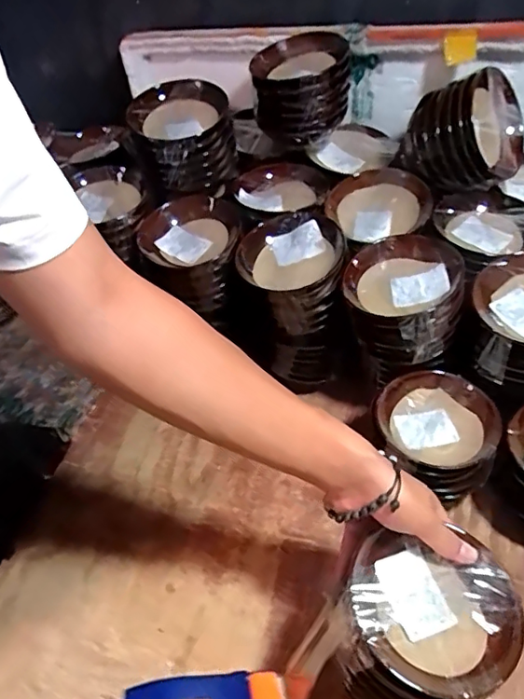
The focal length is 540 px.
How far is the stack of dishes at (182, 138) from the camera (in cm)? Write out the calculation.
Endpoints: (179, 79), (179, 196)
True size ≈ 16.8 cm
Size in the image = 196 - 79 = 117 px
Distance = focal length · true size / size in the image = 540 · 16.8 / 117 = 77.5 cm
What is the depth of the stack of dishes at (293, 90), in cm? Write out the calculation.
Endpoints: (300, 33), (300, 149)
True size ≈ 17.3 cm
Size in the image = 149 - 33 = 116 px
Distance = focal length · true size / size in the image = 540 · 17.3 / 116 = 80.5 cm
